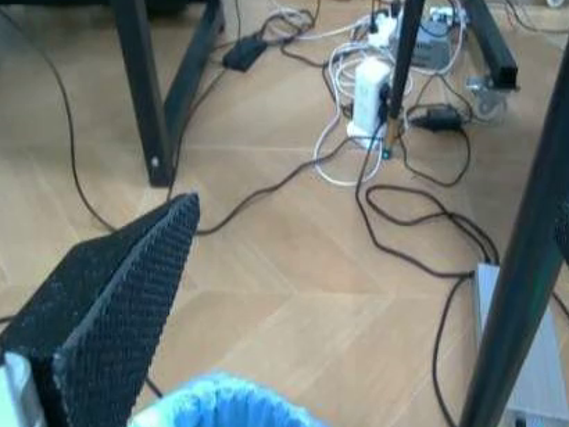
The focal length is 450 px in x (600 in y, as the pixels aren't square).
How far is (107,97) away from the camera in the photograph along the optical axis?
1.431 metres

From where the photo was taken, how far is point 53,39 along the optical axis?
1.695 m

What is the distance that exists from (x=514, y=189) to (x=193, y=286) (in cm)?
77.7

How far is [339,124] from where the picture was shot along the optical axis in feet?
4.172

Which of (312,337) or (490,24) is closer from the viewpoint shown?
(312,337)

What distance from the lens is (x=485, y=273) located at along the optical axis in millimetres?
846

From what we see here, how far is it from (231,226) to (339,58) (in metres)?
0.687

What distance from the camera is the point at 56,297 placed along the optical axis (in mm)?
99

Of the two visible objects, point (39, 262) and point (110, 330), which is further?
point (39, 262)

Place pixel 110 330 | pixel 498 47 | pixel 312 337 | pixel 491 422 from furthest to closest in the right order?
1. pixel 498 47
2. pixel 312 337
3. pixel 491 422
4. pixel 110 330

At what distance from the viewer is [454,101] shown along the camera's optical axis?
130.6 centimetres

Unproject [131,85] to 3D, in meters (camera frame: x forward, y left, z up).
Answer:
(1.001, 0.322, 0.206)

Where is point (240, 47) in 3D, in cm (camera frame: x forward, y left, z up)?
(152.2, 14.0, 41.6)

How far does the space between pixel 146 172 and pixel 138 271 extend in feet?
3.715

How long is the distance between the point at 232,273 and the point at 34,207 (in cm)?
52.2

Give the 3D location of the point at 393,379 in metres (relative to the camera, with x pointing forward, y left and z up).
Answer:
(0.777, -0.194, -0.220)

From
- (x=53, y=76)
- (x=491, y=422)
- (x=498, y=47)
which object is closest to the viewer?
(x=491, y=422)

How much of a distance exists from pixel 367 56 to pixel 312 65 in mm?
190

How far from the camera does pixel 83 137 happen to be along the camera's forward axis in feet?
4.277

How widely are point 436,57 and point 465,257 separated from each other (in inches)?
26.39

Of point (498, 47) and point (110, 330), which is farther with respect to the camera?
point (498, 47)

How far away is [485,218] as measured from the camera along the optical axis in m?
1.002

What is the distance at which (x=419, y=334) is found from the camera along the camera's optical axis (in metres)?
0.825
